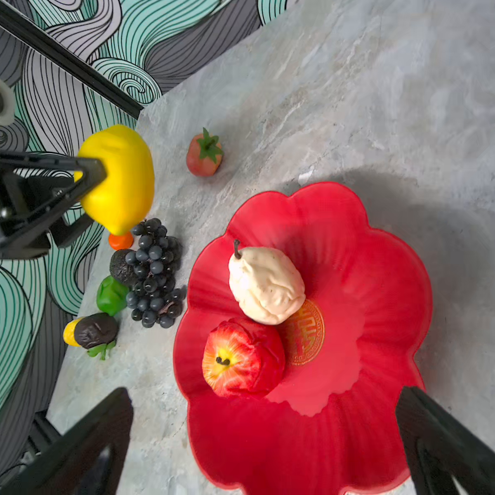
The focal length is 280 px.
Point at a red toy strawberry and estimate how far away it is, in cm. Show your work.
Pixel: (204, 154)
Opposite edges: (192, 173), (216, 135)
Span in pixels = sqrt((216 - 192)^2 + (173 - 135)^2) = 45 px
Actual span ≈ 6.7 cm
Distance = focal length * actual span / span in pixels = 280 * 6.7 / 45 = 41.7 cm
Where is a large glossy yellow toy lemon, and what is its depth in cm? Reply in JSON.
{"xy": [122, 176], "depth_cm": 22.7}
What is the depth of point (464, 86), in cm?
25.6
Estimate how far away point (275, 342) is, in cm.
25.2
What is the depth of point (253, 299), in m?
0.235
